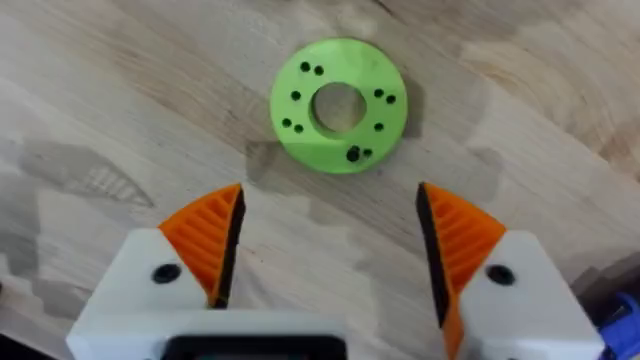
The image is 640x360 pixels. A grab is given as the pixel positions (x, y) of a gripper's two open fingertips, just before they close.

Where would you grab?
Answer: [[277, 57], [414, 81]]

